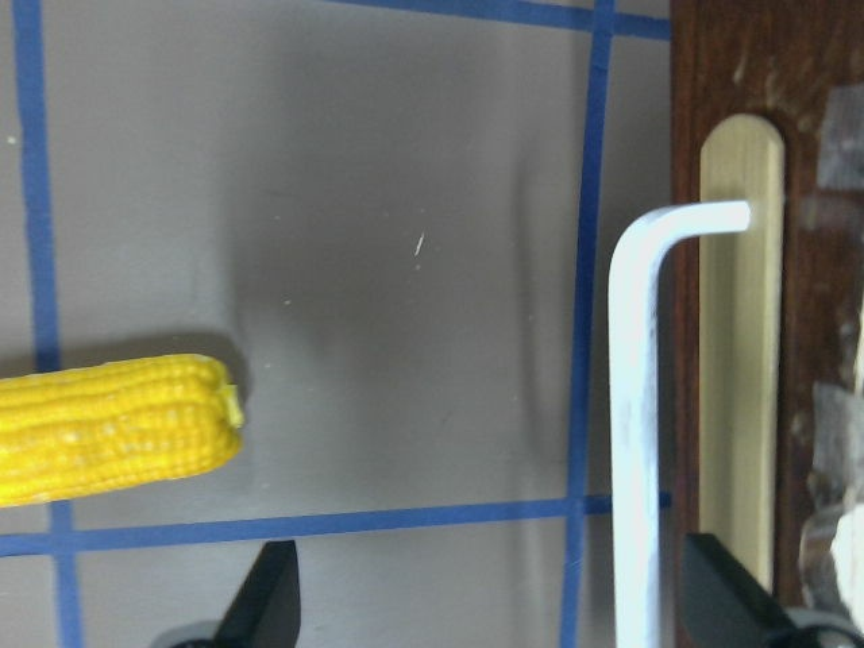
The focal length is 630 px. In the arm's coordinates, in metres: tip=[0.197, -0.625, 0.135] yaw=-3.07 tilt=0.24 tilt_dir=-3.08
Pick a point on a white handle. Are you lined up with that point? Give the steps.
White handle: pixel (645, 242)
Spot straight below the gripper: (393, 415)
Offset right in the picture ≈ 0.039 m
Offset up in the picture ≈ 0.077 m
Picture right, in the arm's axes = (cos(yaw), sin(yaw)) = (cos(-3.07), sin(-3.07)) = (-0.997, -0.072)
Picture up, in the arm's axes = (-sin(yaw), cos(yaw)) = (0.072, -0.997)
Move = offset right × picture right + offset up × picture up = 0.039 × (-0.997, -0.072) + 0.077 × (0.072, -0.997) = (-0.033, -0.080) m
New position = tip + move = (0.197, -0.625) + (-0.033, -0.080) = (0.164, -0.705) m
Length of the move = √((-0.033)² + (-0.080)²) = 0.087 m
Lined up (within 0.02 m)? 0.087 ≥ 0.02, so no
